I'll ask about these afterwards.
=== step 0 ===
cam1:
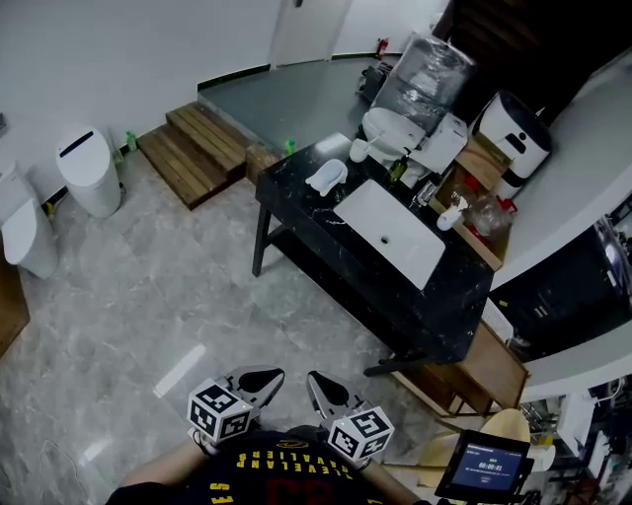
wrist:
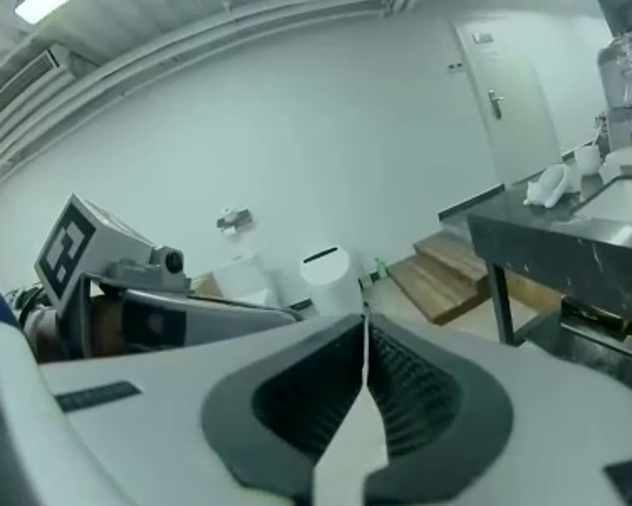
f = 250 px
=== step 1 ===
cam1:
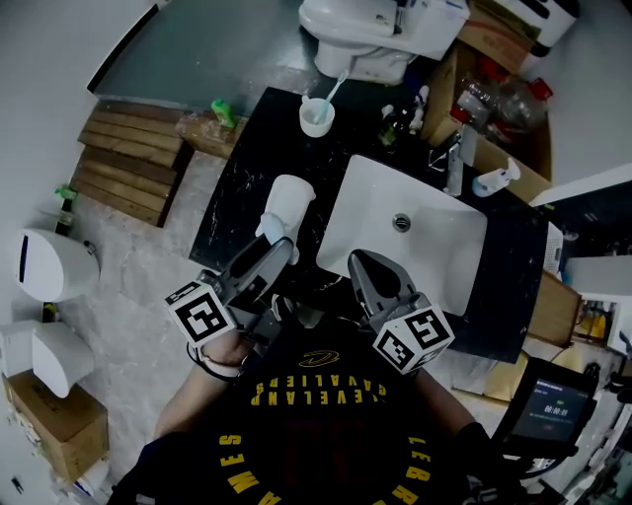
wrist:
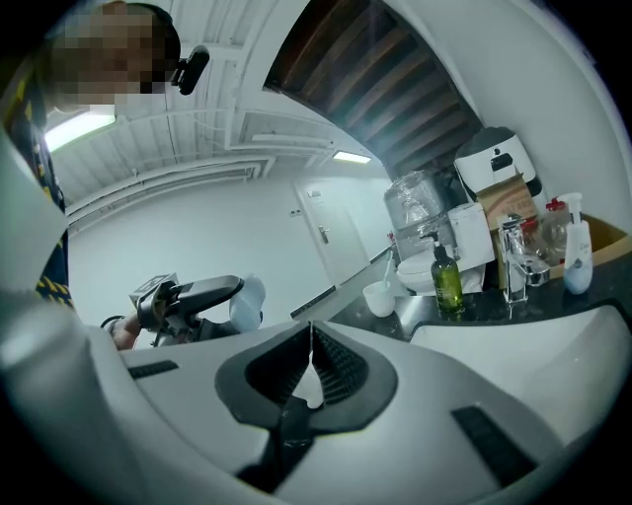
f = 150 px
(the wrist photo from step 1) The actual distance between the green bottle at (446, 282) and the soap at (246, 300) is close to 0.36 m.
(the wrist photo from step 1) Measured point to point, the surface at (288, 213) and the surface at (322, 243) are 0.79 m apart.
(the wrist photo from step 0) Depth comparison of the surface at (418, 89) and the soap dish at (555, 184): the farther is the surface at (418, 89).
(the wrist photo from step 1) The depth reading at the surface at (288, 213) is 2.39 m.
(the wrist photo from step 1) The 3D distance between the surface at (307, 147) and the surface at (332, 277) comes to 2.18 m.
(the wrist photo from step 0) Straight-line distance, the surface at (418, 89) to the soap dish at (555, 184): 2.13 m.
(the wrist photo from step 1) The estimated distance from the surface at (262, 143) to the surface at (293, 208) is 1.12 m.
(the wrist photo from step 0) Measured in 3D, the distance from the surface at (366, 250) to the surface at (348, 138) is 1.07 m.
